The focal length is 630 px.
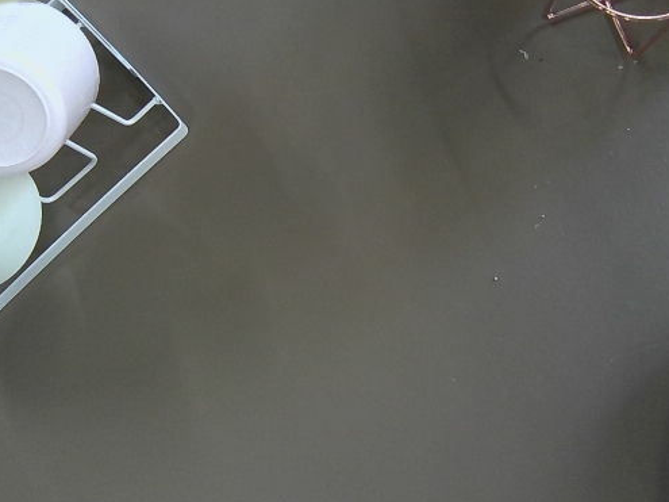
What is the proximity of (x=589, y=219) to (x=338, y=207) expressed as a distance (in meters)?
0.156

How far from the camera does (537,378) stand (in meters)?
0.385

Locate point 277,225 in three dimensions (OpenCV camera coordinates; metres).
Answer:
(-0.037, -0.017, 0.405)

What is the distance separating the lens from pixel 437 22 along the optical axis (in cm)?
41.2

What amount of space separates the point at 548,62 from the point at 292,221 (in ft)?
0.633

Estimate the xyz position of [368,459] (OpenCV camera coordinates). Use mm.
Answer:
(21, 127, 386)

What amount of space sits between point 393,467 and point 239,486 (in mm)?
95

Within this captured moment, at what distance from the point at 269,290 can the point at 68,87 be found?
0.569 feet

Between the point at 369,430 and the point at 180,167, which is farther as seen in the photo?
the point at 180,167

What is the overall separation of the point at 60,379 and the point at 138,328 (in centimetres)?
6.1

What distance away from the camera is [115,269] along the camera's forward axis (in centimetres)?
40.8

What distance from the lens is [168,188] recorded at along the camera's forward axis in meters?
0.412

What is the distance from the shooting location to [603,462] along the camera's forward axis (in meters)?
0.378

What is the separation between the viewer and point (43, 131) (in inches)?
10.57

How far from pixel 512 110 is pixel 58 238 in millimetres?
307

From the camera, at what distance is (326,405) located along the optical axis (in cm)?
39.1

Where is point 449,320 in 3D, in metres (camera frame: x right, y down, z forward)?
(0.071, 0.043, 0.392)

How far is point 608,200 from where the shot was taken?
0.393 metres

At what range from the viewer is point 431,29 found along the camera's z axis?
0.412 m
